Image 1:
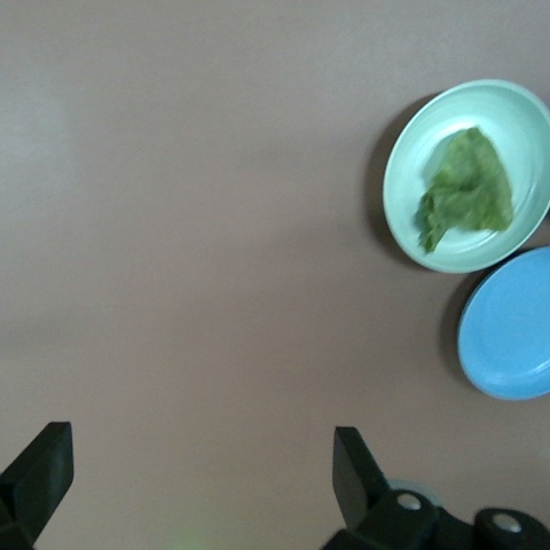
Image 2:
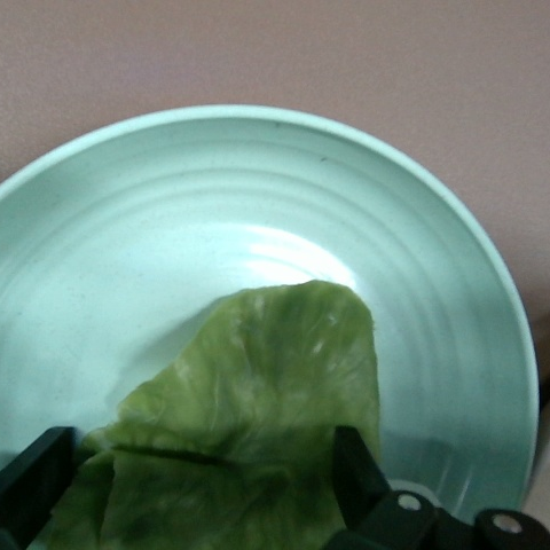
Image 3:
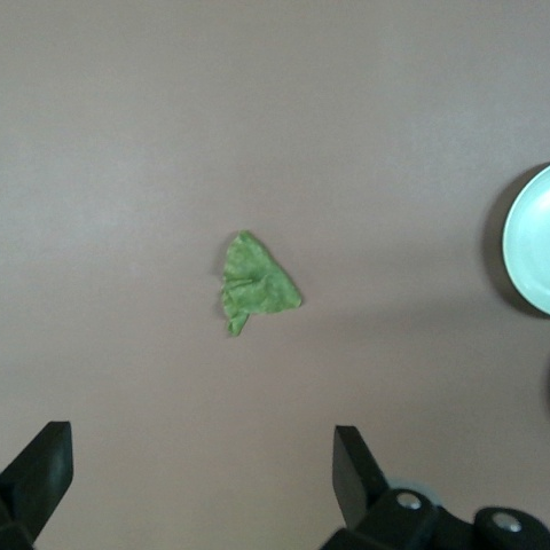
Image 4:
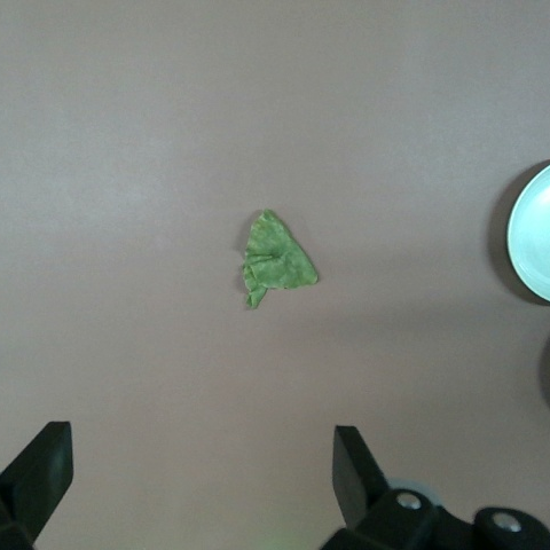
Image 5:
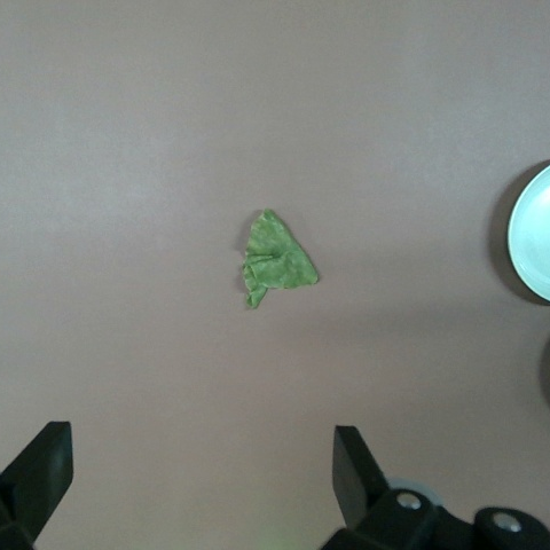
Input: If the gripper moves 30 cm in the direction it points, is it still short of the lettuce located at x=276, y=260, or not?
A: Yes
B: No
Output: A
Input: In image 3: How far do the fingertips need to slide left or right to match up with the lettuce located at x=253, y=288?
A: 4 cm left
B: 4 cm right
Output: B
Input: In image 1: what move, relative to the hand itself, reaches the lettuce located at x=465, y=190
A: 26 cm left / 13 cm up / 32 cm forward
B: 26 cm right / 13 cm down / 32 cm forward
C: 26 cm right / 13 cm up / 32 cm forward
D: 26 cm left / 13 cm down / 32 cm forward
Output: C
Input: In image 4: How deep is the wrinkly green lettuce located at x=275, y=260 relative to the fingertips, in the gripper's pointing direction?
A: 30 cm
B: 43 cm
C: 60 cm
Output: B
